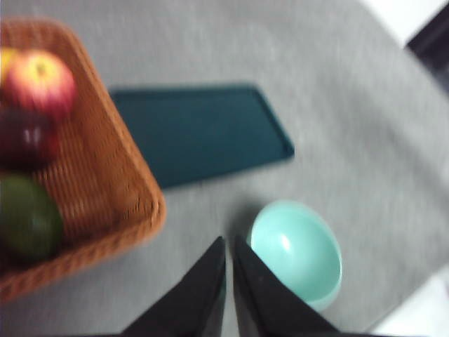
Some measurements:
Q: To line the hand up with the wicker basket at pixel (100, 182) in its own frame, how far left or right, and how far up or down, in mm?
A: left by 146 mm, then down by 69 mm
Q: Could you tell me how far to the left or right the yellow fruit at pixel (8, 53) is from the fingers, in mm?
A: left by 248 mm
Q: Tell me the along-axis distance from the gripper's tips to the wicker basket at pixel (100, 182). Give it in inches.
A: 8.9 in
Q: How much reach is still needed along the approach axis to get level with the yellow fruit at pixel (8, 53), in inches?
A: 10.8 in
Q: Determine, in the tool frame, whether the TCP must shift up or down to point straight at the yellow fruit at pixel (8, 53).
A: up
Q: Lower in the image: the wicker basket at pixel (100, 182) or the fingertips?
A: the fingertips
